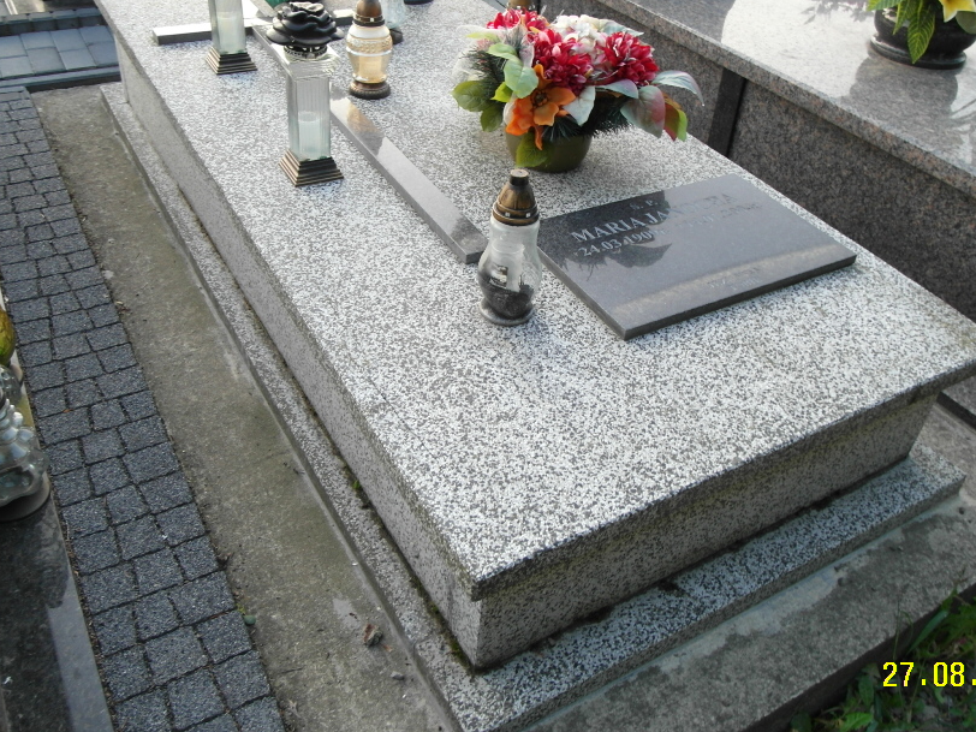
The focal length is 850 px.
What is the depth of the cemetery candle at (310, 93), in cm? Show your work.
Endpoints: (299, 2), (306, 185)
Real size ≈ 34.8 cm
Apparent size = √((306 − 299)² + (185 − 2)²) = 183 px
Distance from the camera = focal length × real size ÷ apparent size = 850 × 34.8 ÷ 183 = 161.6 cm
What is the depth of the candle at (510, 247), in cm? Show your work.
Endpoints: (512, 170), (511, 325)
Real size ≈ 24.2 cm
Apparent size = √((512 − 511)² + (325 − 170)²) = 155 px
Distance from the camera = focal length × real size ÷ apparent size = 850 × 24.2 ÷ 155 = 132.7 cm
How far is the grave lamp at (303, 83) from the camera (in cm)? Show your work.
Endpoints: (301, 2), (307, 184)
Real size ≈ 34.6 cm
Apparent size = √((307 − 301)² + (184 − 2)²) = 182 px
Distance from the camera = focal length × real size ÷ apparent size = 850 × 34.6 ÷ 182 = 161.6 cm
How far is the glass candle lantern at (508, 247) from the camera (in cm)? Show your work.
Endpoints: (511, 170), (510, 325)
Real size ≈ 24.2 cm
Apparent size = √((511 − 510)² + (325 − 170)²) = 155 px
Distance from the camera = focal length × real size ÷ apparent size = 850 × 24.2 ÷ 155 = 132.7 cm
